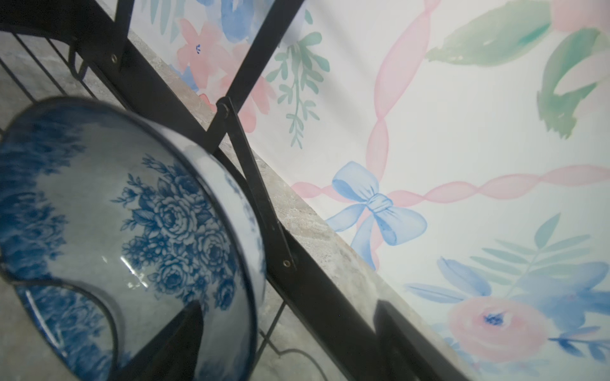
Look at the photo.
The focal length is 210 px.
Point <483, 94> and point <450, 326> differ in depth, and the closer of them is point <483, 94>.
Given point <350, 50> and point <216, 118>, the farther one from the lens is point <350, 50>.
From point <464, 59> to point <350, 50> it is 110 mm.
